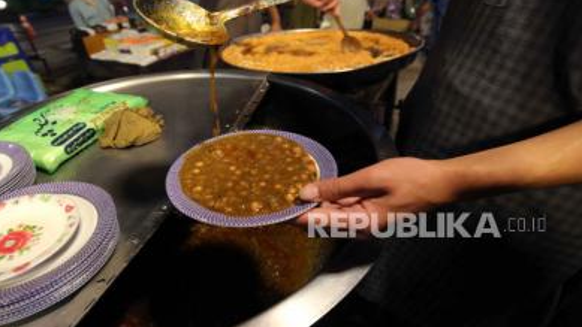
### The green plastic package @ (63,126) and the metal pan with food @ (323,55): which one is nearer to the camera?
the green plastic package

